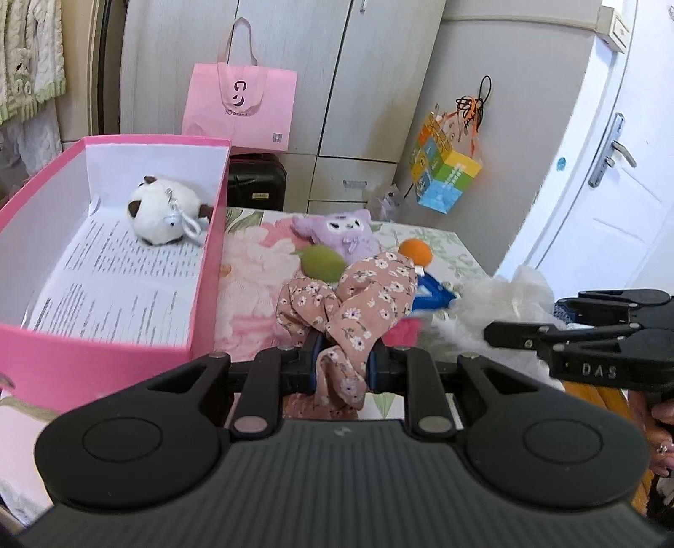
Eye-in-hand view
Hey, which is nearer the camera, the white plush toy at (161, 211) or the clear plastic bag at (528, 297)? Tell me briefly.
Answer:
The clear plastic bag, I think.
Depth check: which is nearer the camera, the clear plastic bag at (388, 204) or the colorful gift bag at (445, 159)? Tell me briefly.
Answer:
The colorful gift bag is closer.
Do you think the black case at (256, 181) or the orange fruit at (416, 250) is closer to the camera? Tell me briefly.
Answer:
The nearer one is the orange fruit.
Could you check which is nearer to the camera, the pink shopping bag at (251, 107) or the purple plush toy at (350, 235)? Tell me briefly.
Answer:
Closer: the purple plush toy
